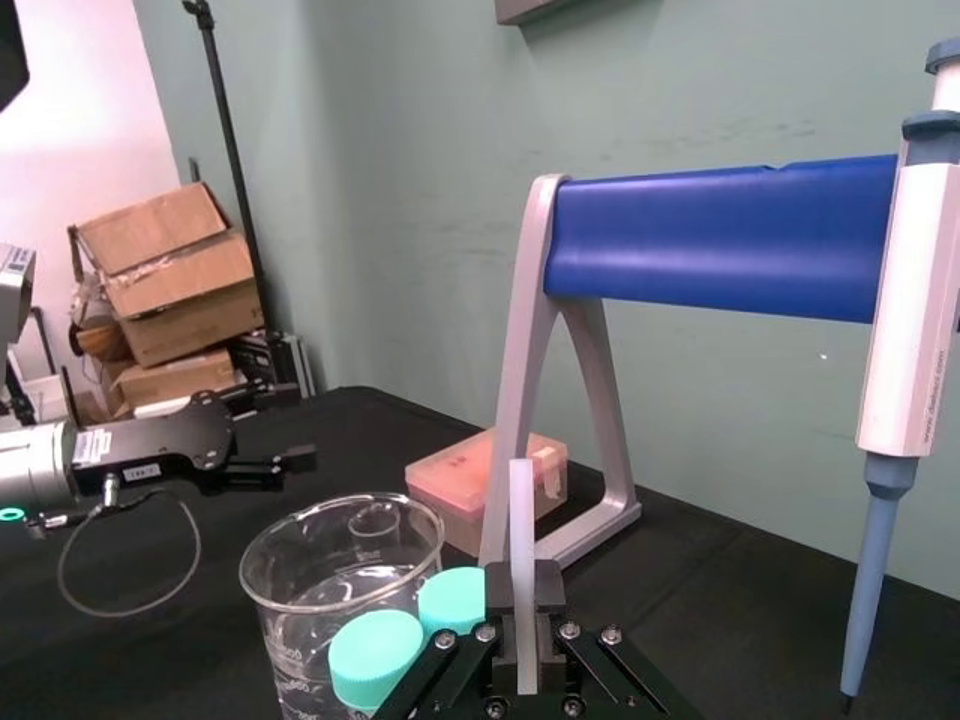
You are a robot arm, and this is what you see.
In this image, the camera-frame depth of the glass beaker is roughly 31.4 cm.
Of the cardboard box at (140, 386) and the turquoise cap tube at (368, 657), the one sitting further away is the cardboard box.
